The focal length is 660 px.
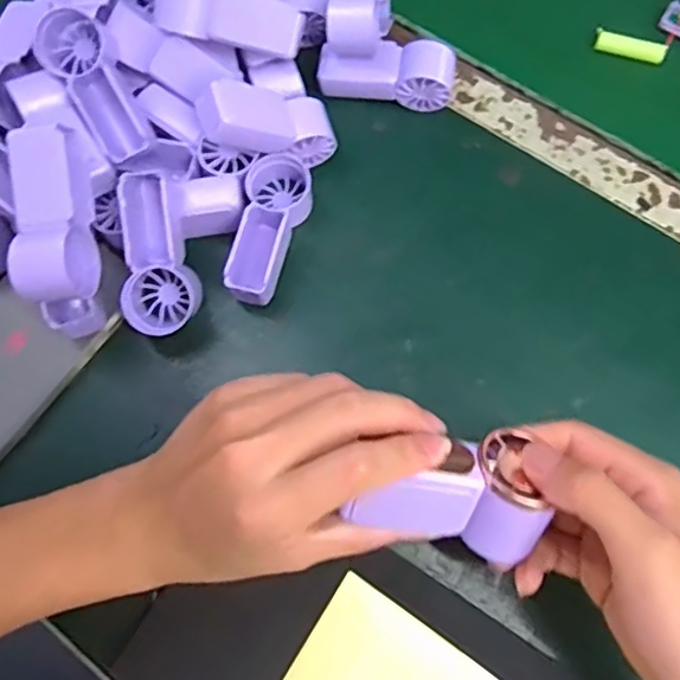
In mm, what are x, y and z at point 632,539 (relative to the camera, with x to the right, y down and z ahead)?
(109, 72, 258)

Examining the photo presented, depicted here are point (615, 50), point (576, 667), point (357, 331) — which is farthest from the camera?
point (615, 50)

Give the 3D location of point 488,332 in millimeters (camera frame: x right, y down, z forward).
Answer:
(94, -8, 418)

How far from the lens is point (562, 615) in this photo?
363 millimetres

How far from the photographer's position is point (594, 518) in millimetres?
268

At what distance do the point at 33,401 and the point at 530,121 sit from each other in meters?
0.37

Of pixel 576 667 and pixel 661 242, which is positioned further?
pixel 661 242

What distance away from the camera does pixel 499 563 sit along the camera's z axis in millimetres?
313

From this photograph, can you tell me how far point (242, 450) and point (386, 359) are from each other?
16.2 cm

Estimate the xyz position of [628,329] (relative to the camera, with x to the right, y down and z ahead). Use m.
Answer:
(0.179, -0.009, 0.410)

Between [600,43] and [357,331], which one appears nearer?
[357,331]

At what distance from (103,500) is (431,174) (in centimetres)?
28.4

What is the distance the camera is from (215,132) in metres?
0.38

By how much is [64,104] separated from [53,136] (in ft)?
0.20

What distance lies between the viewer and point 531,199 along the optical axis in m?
0.44

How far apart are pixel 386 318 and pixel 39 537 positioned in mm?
218

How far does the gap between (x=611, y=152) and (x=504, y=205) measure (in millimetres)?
90

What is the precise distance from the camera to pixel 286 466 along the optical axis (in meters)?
0.26

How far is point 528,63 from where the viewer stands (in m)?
0.56

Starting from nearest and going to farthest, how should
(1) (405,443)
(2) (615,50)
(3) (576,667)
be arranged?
(1) (405,443)
(3) (576,667)
(2) (615,50)

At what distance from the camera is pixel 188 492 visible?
0.914 ft

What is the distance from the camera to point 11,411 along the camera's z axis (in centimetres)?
39.1

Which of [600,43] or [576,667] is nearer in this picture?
[576,667]
